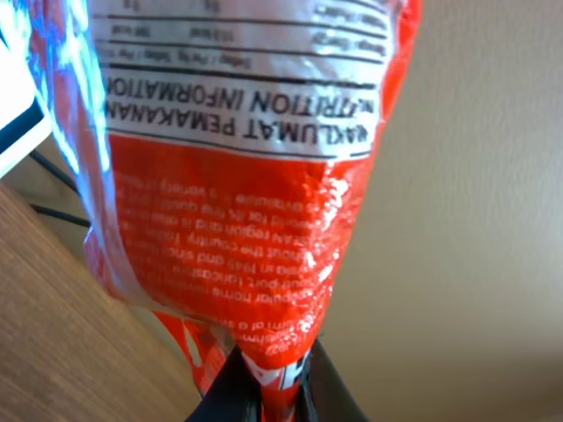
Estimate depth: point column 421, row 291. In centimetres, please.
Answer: 39.8
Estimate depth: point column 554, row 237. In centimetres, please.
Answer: 36.6
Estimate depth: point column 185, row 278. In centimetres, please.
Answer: 6.5
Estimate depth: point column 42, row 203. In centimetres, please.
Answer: 25.8
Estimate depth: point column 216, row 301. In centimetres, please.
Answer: 6.4
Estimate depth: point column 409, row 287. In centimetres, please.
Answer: 39.3
